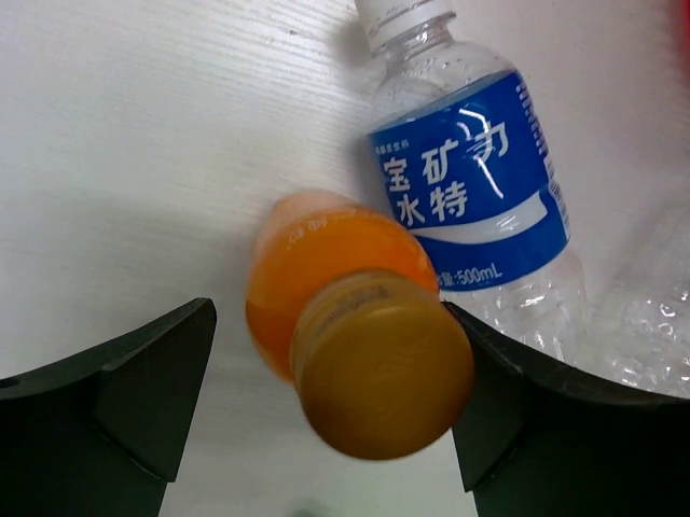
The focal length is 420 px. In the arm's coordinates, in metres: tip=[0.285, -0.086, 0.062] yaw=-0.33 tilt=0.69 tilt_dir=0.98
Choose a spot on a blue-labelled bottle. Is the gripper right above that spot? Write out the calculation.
Blue-labelled bottle: at (458, 144)
Spot straight below the gripper: (321, 310)
Offset right in the picture ≈ 0.046 m
Offset up in the picture ≈ 0.057 m
Picture right, in the arm's axes = (cos(yaw), sin(yaw)) = (cos(-0.33), sin(-0.33)) = (0.946, -0.324)
Picture up, in the arm's axes = (-sin(yaw), cos(yaw)) = (0.324, 0.946)
Move = offset right * picture right + offset up * picture up = 0.046 * (0.946, -0.324) + 0.057 * (0.324, 0.946) = (0.062, 0.039) m
New position = tip + move = (0.285, -0.086) + (0.062, 0.039) = (0.347, -0.047) m
Length of the move = sqrt(0.062^2 + 0.039^2) = 0.073 m
Lined up (within 0.02 m)? 0.073 >= 0.02, so no
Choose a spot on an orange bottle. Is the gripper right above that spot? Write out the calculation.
Orange bottle: at (348, 322)
Spot straight below the gripper: (321, 310)
Offset right in the picture ≈ -0.006 m (as if seen from straight overhead; perspective puts the point's pixel right of the landing spot)
Offset up in the picture ≈ 0.021 m (as if seen from straight overhead; perspective puts the point's pixel below the landing spot)
Picture right, in the arm's axes = (cos(yaw), sin(yaw)) = (cos(-0.33), sin(-0.33)) = (0.946, -0.324)
Picture up, in the arm's axes = (-sin(yaw), cos(yaw)) = (0.324, 0.946)
Move = offset right * picture right + offset up * picture up = -0.006 * (0.946, -0.324) + 0.021 * (0.324, 0.946) = (0.001, 0.022) m
New position = tip + move = (0.285, -0.086) + (0.001, 0.022) = (0.286, -0.064) m
Length of the move = sqrt(0.001^2 + 0.022^2) = 0.022 m
Lined up (within 0.02 m)? 0.022 >= 0.02, so no
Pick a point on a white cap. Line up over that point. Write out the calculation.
White cap: at (386, 18)
Spot straight below the gripper: (321, 310)
Offset right in the picture ≈ 0.029 m
Offset up in the picture ≈ 0.103 m
Picture right, in the arm's axes = (cos(yaw), sin(yaw)) = (cos(-0.33), sin(-0.33)) = (0.946, -0.324)
Picture up, in the arm's axes = (-sin(yaw), cos(yaw)) = (0.324, 0.946)
Move = offset right * picture right + offset up * picture up = 0.029 * (0.946, -0.324) + 0.103 * (0.324, 0.946) = (0.061, 0.088) m
New position = tip + move = (0.285, -0.086) + (0.061, 0.088) = (0.346, 0.002) m
Length of the move = sqrt(0.061^2 + 0.088^2) = 0.107 m
Lined up already (within 0.02 m)? 0.107 >= 0.02, so no
